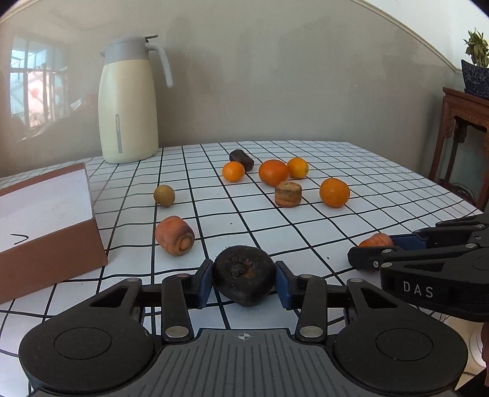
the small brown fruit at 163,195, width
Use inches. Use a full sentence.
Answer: The width of the small brown fruit at 163,195 is 1.1 in.
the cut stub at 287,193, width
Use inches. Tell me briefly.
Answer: The width of the cut stub at 287,193 is 1.3 in.
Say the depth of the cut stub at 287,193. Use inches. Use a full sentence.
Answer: In this image, the depth of the cut stub at 287,193 is roughly 10.4 in.
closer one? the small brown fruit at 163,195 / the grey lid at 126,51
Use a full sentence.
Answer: Of the small brown fruit at 163,195 and the grey lid at 126,51, the camera is closer to the small brown fruit.
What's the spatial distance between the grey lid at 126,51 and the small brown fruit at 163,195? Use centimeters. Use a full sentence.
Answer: The small brown fruit at 163,195 lies at a distance from the grey lid at 126,51 of about 33.2 cm.
